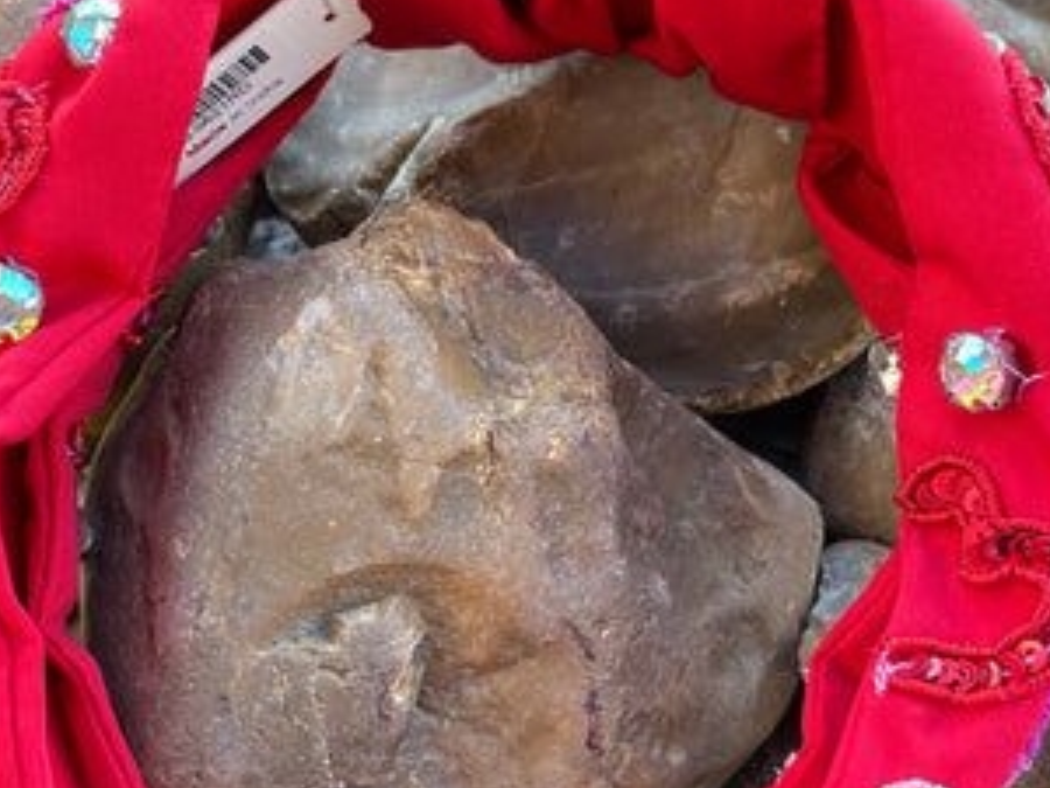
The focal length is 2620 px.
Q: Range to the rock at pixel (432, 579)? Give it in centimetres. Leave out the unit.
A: 31
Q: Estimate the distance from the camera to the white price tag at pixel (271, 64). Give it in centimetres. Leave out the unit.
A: 32
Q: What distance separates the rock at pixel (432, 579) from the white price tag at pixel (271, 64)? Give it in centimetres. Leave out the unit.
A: 7
